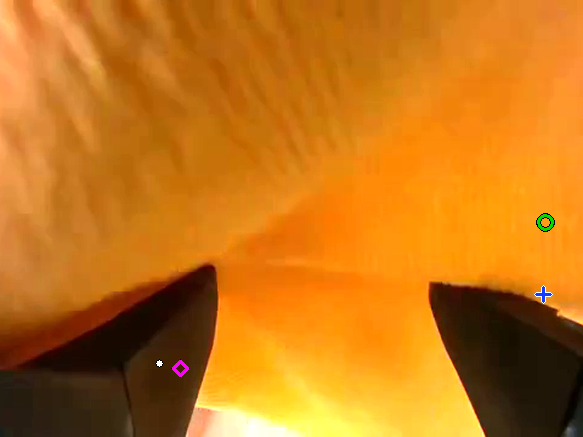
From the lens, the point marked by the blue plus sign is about 8.9 centimeters away.
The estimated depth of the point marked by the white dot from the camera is 7.0 centimeters.
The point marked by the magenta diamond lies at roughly 8.0 centimeters from the camera.
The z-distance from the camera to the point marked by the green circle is 8.4 centimeters.
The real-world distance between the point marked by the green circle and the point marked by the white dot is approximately 8.3 centimeters.
